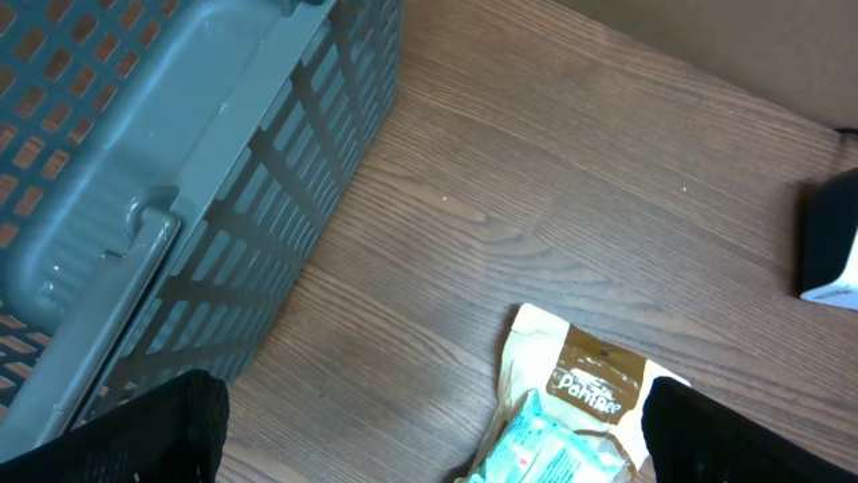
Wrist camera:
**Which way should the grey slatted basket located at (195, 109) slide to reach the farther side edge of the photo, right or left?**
right

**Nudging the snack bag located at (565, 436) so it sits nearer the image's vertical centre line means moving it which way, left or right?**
left

